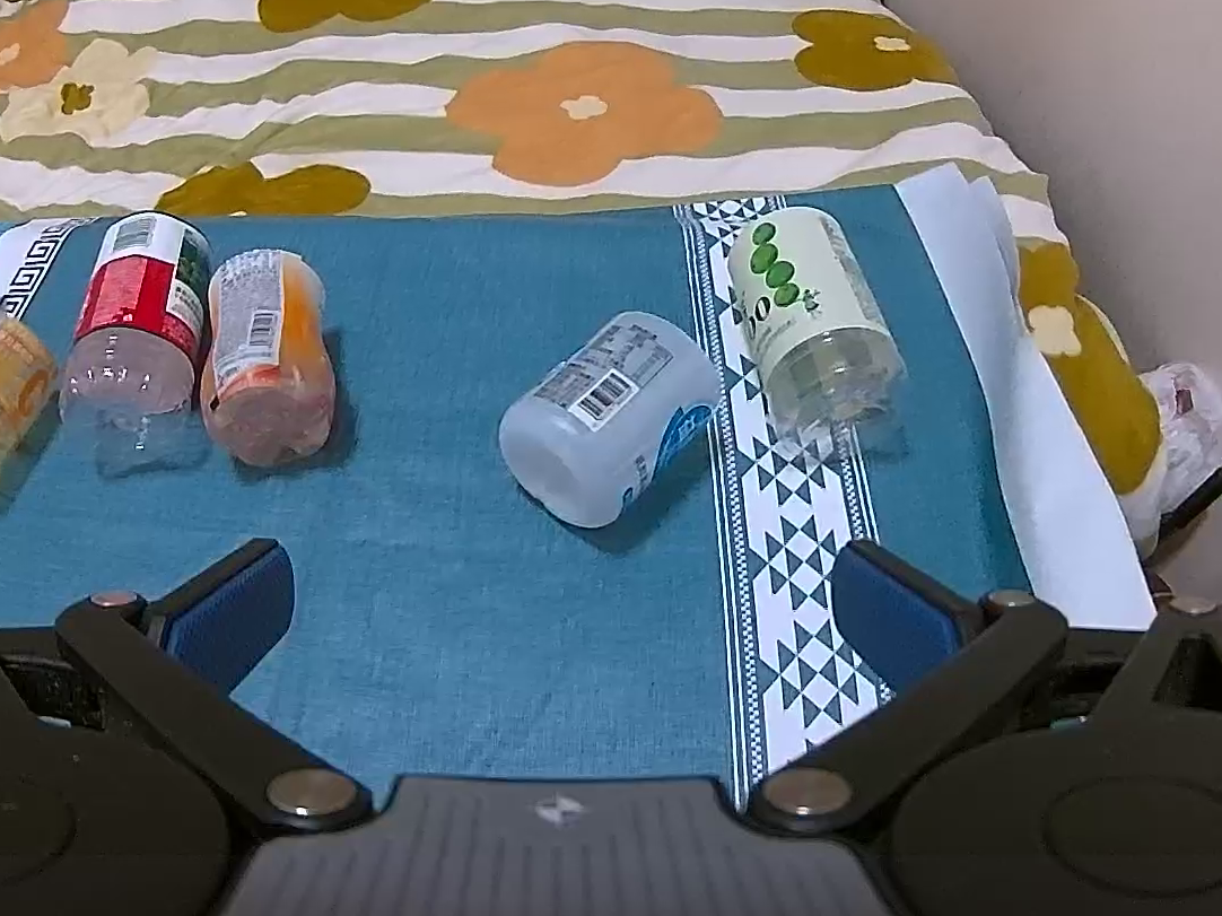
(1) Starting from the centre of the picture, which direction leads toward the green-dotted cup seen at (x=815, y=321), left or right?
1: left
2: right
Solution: 2
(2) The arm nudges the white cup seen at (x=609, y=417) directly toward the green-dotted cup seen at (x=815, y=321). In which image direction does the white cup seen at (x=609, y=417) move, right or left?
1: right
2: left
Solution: 1
